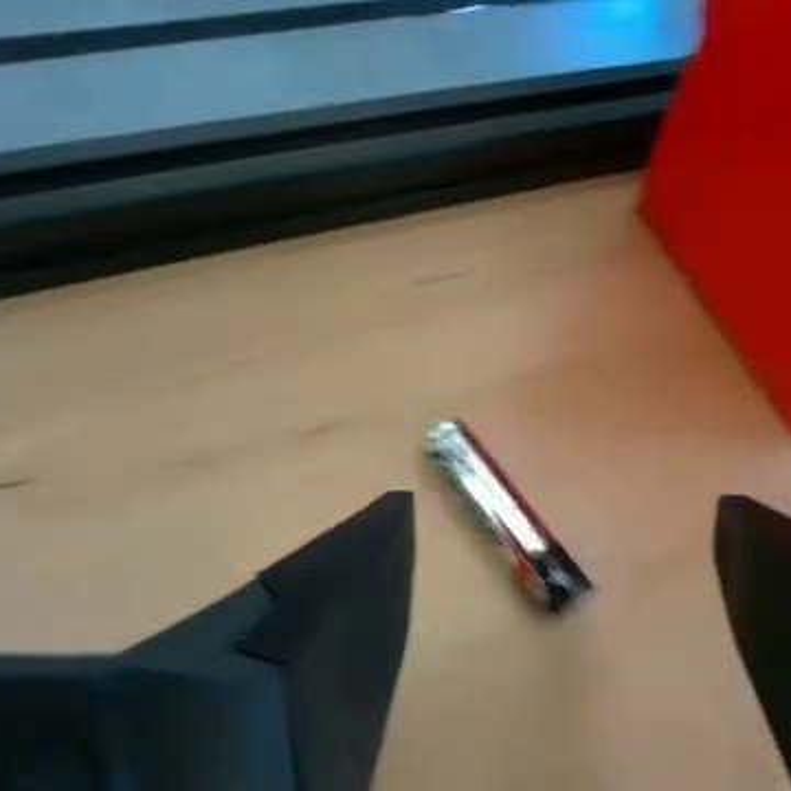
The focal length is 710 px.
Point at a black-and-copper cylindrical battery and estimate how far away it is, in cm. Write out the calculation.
Location: (550, 574)
Edges: (431, 428), (570, 602)
Size in pixels = √((570 - 431)² + (602 - 428)²) = 223 px
Actual size ≈ 4.3 cm
Depth = focal length · actual size / size in pixels = 710 · 4.3 / 223 = 13.7 cm
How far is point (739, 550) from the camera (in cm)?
9.4
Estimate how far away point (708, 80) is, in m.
0.15
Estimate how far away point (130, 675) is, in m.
0.04
